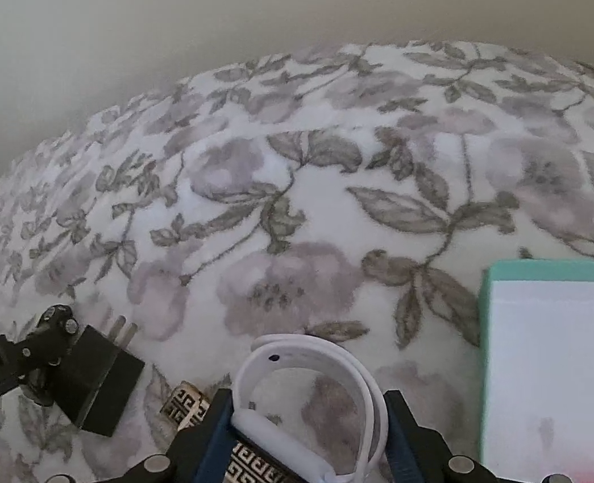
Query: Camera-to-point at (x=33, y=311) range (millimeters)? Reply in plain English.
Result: Roughly 242 mm from the viewpoint.
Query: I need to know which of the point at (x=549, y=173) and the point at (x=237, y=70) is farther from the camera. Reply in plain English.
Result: The point at (x=237, y=70) is deeper.
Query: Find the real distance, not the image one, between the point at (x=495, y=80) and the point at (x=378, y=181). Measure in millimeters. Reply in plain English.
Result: Estimated: 157 mm.
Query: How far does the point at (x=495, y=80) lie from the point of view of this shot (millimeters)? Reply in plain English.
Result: The camera is 235 mm from the point at (x=495, y=80).
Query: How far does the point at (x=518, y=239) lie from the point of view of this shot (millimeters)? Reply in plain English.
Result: About 154 mm from the camera.
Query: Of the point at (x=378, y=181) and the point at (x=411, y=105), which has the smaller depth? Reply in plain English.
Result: the point at (x=378, y=181)
